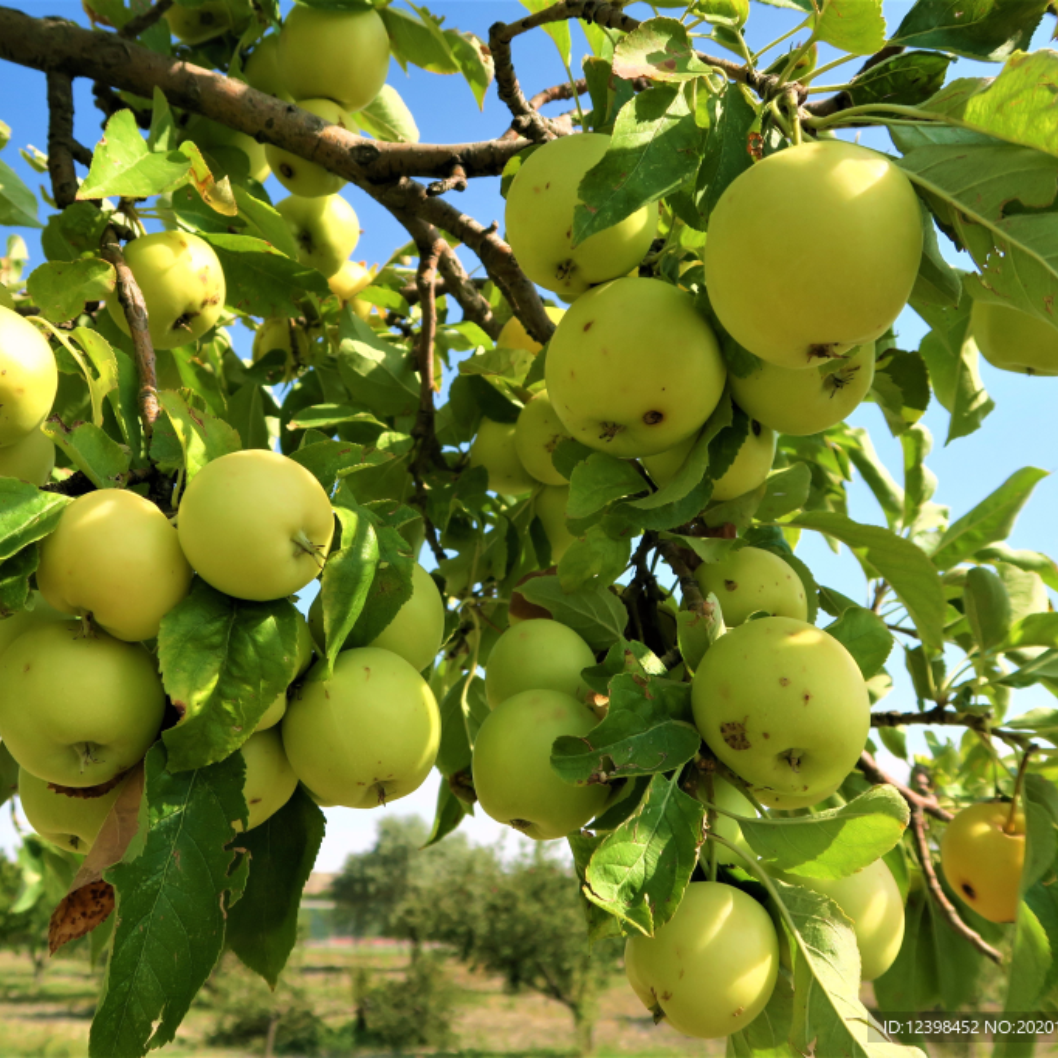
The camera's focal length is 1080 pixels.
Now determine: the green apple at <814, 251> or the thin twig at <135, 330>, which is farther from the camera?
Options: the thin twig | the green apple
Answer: the thin twig
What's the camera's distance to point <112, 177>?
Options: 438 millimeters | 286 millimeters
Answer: 438 millimeters
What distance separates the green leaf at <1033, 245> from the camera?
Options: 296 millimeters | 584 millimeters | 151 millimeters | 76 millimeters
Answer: 296 millimeters
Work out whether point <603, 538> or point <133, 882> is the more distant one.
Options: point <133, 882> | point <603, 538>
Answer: point <603, 538>
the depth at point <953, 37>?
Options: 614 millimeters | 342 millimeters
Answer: 342 millimeters
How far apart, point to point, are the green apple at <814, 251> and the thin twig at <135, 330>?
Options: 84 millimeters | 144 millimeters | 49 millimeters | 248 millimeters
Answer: 248 millimeters
